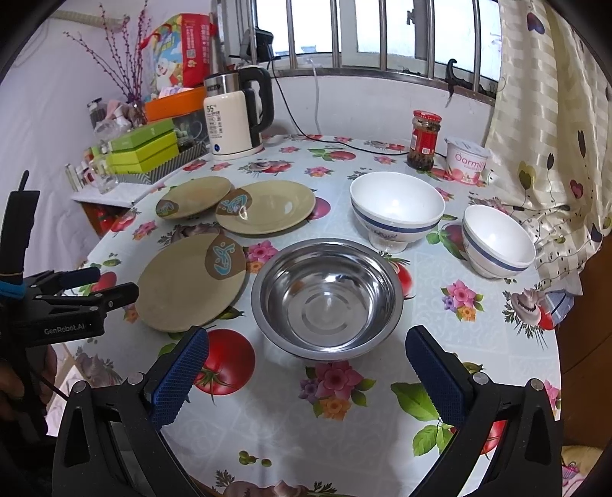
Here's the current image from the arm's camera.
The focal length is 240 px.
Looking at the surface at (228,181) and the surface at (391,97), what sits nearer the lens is the surface at (228,181).
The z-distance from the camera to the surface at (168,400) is 63mm.
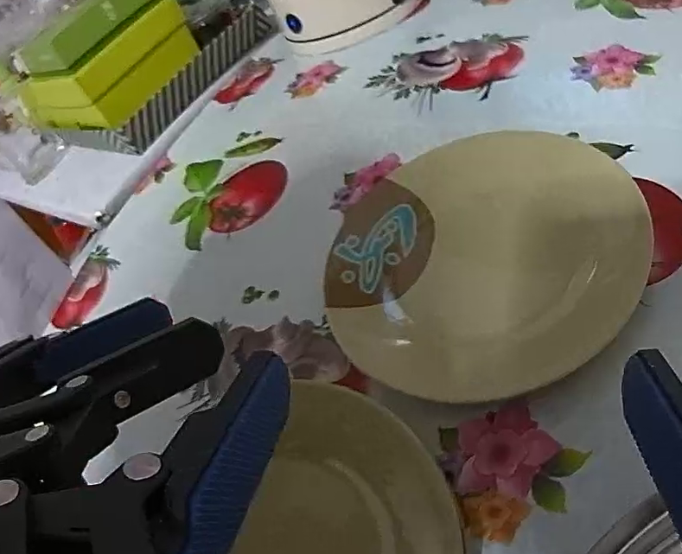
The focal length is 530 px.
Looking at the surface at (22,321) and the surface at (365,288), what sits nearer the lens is the surface at (365,288).
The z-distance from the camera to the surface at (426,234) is 257mm.
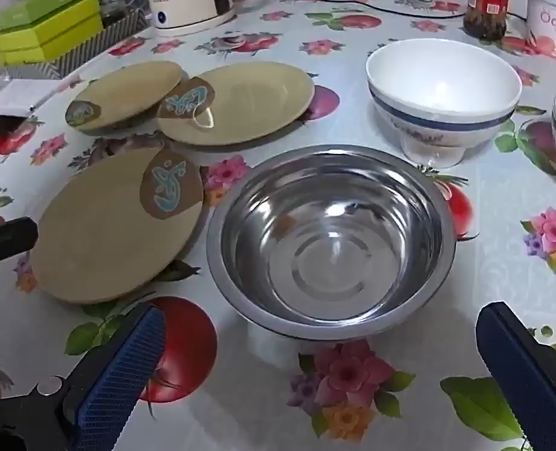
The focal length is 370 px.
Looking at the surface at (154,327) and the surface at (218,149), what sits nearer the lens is the surface at (154,327).
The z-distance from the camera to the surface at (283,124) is 289mm.
